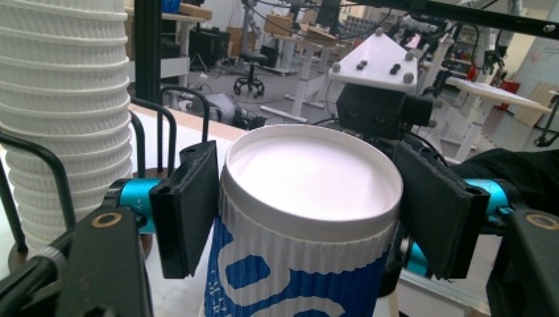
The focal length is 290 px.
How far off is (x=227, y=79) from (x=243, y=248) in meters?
3.807

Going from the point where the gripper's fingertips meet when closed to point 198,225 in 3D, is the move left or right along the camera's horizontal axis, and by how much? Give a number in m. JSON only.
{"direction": "left", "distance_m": 0.034}

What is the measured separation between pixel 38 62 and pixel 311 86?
114.34 inches

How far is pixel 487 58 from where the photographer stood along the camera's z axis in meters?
2.730

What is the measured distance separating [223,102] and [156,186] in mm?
2029

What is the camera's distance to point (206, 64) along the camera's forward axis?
13.136 ft

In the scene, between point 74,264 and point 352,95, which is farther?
point 352,95

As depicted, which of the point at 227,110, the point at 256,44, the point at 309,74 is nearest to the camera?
the point at 227,110

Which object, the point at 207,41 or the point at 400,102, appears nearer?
the point at 400,102

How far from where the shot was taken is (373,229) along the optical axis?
0.075 metres

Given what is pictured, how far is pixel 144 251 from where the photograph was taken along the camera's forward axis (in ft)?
0.883

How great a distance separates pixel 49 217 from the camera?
7.87 inches

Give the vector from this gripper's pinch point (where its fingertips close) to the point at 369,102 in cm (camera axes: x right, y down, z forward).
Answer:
(4.6, -4.0, 6.4)

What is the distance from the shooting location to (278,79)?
441.5 centimetres

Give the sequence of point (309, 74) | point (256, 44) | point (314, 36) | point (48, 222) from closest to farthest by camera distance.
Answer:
point (48, 222) → point (314, 36) → point (309, 74) → point (256, 44)

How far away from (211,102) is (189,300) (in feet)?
6.105

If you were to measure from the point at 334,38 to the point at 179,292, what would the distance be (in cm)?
237.5

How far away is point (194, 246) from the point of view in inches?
3.11

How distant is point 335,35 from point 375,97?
2.437m

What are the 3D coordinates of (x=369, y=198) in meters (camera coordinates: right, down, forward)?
(0.027, 0.012, 0.084)

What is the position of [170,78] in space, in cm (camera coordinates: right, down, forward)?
(-98.9, -71.9, 261.4)

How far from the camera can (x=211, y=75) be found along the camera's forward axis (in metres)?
3.705

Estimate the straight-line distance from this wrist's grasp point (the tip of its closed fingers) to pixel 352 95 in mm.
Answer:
91

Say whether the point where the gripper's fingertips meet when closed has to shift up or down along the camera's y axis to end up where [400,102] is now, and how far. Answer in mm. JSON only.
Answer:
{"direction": "up", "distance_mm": 39}

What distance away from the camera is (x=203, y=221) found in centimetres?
8.5

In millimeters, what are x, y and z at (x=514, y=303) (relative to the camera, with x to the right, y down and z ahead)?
(52, 32, 62)

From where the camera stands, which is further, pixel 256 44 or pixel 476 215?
pixel 256 44
